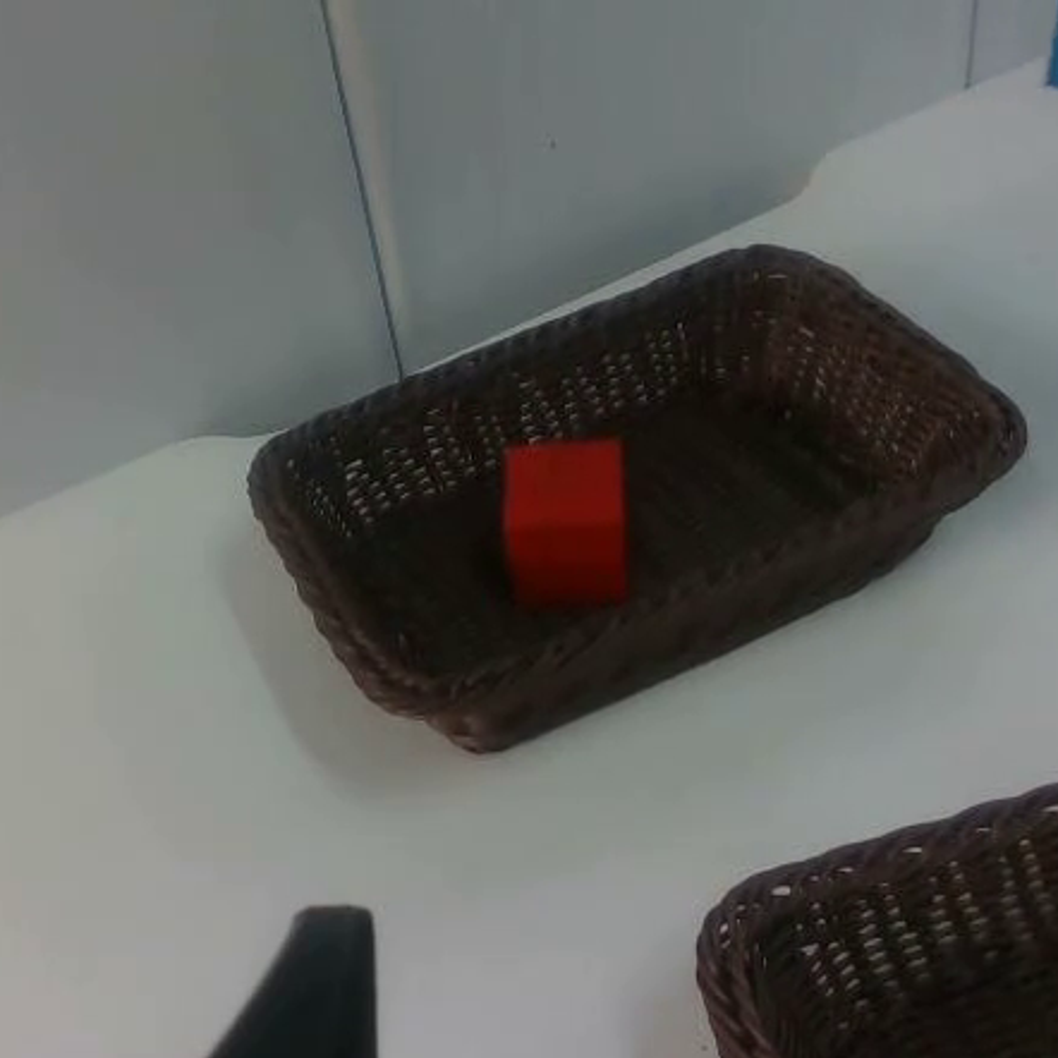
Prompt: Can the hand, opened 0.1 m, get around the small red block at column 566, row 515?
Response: yes

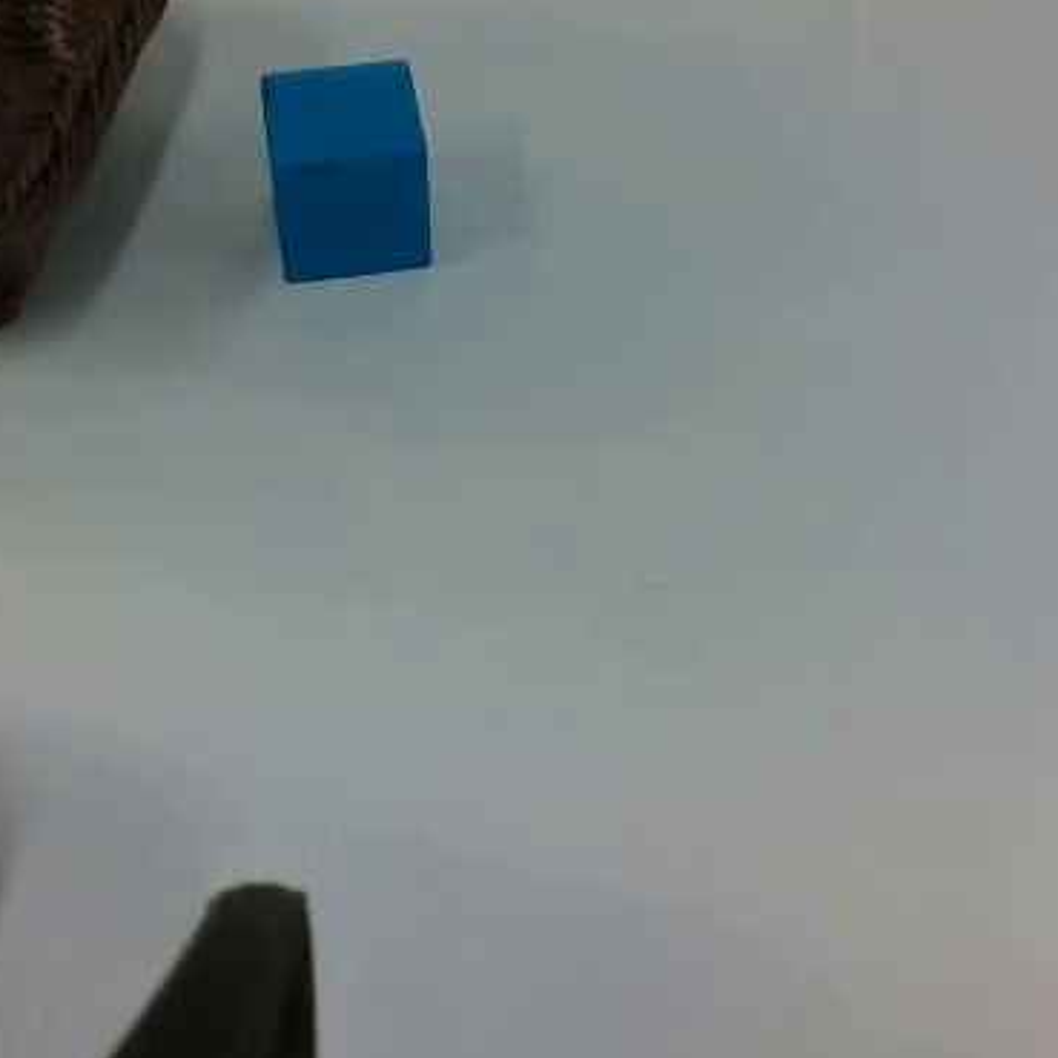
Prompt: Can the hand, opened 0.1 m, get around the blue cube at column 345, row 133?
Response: yes

